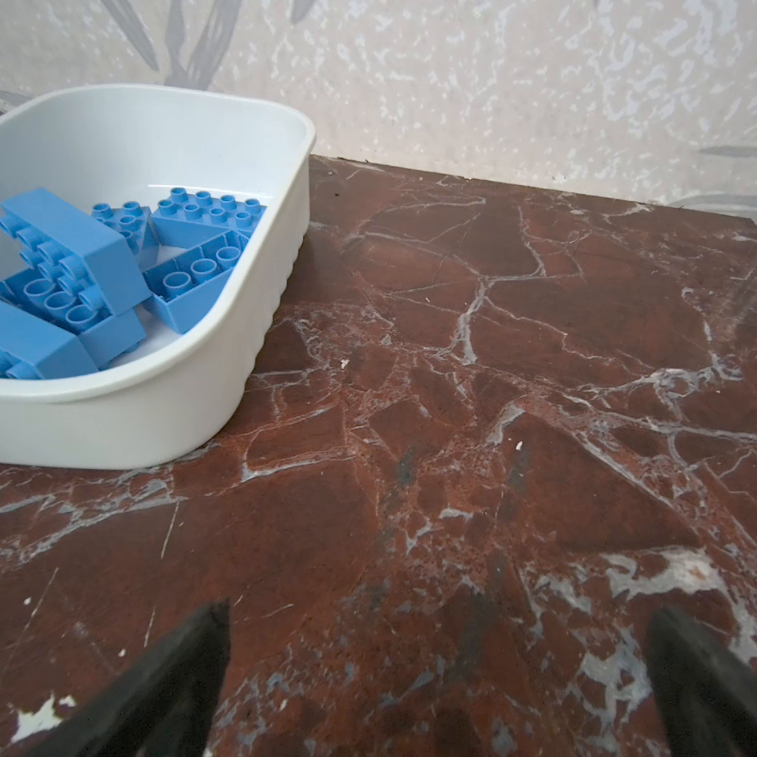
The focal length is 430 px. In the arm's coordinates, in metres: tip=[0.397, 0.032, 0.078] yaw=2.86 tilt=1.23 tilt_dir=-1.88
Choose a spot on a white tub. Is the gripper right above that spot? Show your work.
White tub: pixel (103, 420)
Going straight down, the gripper lands at: (405, 693)
Error right in the image ≈ -0.108 m
Error up in the image ≈ 0.065 m
Image right, in the arm's axes = (cos(yaw), sin(yaw)) = (cos(2.86), sin(2.86)) = (-0.961, 0.278)
Image up, in the arm's axes = (-sin(yaw), cos(yaw)) = (-0.278, -0.961)
Move = error right · image right + error up · image up = -0.108 · (-0.961, 0.278) + 0.065 · (-0.278, -0.961) = (0.086, -0.092) m
Target = tip + move = (0.397, 0.032) + (0.086, -0.092) = (0.483, -0.060) m
Length of the move = √(0.086² + (-0.092)²) = 0.126 m
Lined up (within 0.02 m)? 0.126 ≥ 0.02, so no
